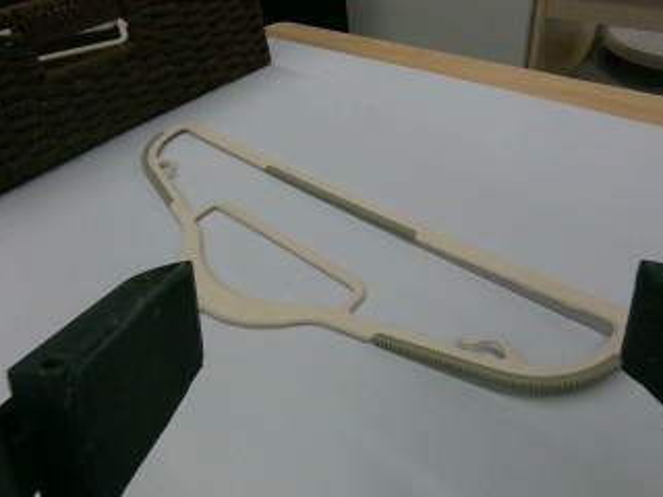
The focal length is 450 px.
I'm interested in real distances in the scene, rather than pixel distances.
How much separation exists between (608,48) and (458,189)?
172.4 centimetres

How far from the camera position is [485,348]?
0.221 m

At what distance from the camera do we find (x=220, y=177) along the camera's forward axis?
0.376 metres

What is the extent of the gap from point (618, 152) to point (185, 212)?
1.067 feet

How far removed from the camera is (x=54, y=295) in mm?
303

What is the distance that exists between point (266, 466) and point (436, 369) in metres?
0.089

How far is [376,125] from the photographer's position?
398mm

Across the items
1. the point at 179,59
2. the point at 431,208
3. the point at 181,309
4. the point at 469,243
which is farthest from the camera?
the point at 179,59

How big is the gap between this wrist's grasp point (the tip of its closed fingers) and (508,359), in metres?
0.131

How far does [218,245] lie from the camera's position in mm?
314

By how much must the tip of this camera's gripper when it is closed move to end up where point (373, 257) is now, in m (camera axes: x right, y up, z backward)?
(0.008, 0.001, -0.170)

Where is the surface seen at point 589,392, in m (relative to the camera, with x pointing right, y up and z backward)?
(0.117, -0.066, -0.195)

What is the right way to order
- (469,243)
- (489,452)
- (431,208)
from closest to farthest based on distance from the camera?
1. (489,452)
2. (469,243)
3. (431,208)

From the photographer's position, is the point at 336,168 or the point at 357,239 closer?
the point at 357,239

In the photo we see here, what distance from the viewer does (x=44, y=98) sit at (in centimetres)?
39.2

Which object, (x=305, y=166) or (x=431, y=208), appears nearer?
(x=431, y=208)

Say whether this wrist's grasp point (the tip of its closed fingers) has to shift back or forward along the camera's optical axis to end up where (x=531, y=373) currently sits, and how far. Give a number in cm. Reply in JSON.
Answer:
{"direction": "forward", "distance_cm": 9.2}

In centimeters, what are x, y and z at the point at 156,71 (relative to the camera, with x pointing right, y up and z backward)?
(-16.7, 17.0, -44.6)

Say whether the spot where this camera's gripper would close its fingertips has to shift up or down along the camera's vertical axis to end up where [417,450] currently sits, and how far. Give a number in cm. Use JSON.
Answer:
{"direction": "down", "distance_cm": 8.1}

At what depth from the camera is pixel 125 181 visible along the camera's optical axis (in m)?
0.392

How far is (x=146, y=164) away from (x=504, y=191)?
0.973 feet

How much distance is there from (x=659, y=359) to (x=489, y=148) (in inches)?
11.54

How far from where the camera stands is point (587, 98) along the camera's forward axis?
0.409 m

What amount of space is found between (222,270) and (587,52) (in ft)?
6.387

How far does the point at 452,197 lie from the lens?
31.0cm

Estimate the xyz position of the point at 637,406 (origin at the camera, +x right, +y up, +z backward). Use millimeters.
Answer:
(134, -70, -186)
